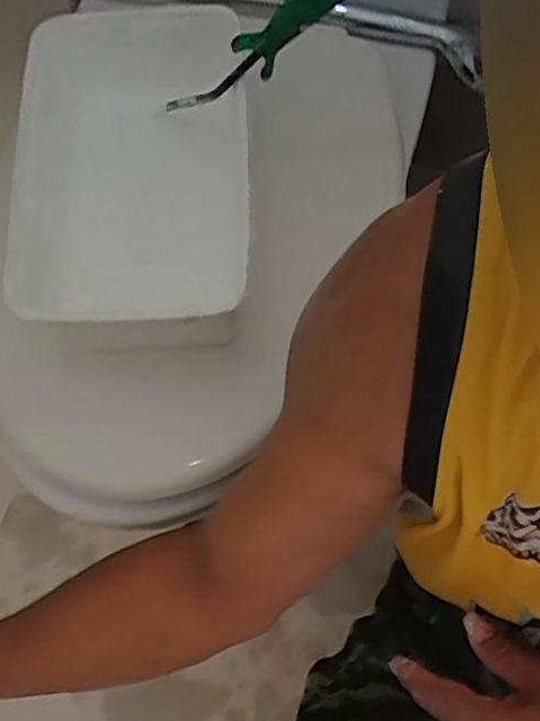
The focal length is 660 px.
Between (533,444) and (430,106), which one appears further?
(430,106)

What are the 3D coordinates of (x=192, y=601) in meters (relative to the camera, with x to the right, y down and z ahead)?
(-0.050, 0.157, 0.418)

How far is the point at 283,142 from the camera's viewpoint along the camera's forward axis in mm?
568

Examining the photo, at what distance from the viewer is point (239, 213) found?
0.533m

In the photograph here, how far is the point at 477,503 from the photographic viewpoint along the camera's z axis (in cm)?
27.1

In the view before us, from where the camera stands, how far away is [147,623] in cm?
42.8

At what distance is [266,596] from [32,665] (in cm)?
18.1

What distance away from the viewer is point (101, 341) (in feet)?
1.644

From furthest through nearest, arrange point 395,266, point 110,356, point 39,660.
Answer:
1. point 110,356
2. point 39,660
3. point 395,266

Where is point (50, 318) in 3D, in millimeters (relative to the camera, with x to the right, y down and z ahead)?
(-140, -25, 440)

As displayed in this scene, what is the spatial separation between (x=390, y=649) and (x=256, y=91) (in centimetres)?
46.7

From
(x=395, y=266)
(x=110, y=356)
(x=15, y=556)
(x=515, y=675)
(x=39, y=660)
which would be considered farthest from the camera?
(x=15, y=556)

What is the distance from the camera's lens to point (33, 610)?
0.472 meters

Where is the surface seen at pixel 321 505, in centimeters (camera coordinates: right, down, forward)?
(2.7, 7.6, 33.6)

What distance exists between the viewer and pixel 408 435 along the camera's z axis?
26.7 centimetres

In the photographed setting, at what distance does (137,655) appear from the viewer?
1.417ft

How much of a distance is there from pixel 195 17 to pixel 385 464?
441 mm

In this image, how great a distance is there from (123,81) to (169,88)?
5.6 cm

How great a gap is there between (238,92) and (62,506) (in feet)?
1.101

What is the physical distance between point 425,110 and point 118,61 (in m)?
0.306

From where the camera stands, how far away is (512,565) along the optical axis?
316 mm

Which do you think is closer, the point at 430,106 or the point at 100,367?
the point at 100,367

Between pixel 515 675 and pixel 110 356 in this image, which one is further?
pixel 110 356
